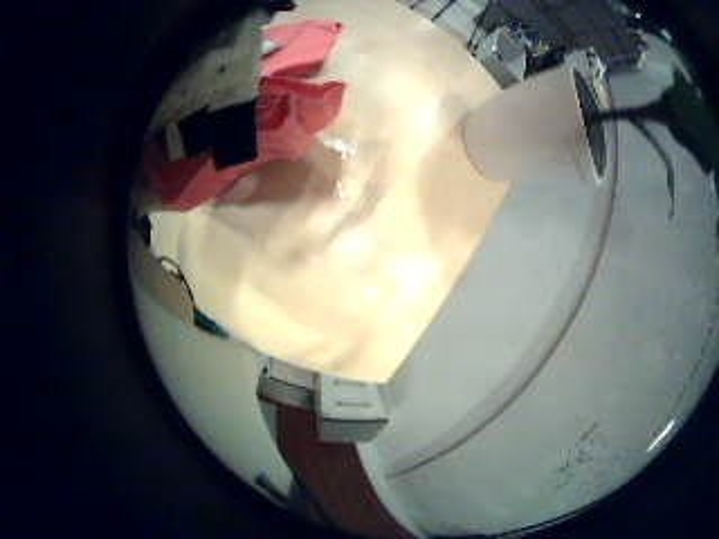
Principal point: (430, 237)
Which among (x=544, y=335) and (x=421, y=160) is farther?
(x=544, y=335)

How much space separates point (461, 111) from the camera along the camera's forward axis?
0.27 m

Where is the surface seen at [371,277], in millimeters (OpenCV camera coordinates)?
(-100, 67, 270)

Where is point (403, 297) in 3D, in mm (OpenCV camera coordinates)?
(-53, 114, 305)

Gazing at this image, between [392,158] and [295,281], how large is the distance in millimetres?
247

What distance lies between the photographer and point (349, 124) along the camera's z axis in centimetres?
20.3

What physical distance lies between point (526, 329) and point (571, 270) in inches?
11.08

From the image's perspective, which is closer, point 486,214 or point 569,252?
point 486,214

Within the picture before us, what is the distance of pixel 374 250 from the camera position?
0.861 ft

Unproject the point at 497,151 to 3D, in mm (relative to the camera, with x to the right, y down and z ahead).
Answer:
(101, -130, 229)

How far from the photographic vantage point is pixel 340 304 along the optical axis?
254 mm

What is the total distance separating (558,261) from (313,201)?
0.78m

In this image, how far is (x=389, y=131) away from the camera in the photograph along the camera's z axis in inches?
9.09

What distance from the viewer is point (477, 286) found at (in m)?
0.81

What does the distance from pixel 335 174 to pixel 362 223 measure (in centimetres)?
8.3

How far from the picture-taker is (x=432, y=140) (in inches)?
10.39

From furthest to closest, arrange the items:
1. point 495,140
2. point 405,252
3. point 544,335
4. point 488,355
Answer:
point 488,355 > point 544,335 > point 405,252 > point 495,140

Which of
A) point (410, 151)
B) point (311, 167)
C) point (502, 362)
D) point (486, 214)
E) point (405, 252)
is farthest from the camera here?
point (502, 362)

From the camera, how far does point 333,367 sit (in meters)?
0.27

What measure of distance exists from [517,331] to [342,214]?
0.71 metres

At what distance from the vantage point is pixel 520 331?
55.9cm

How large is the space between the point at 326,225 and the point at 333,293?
11.1 centimetres

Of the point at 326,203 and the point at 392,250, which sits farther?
the point at 392,250
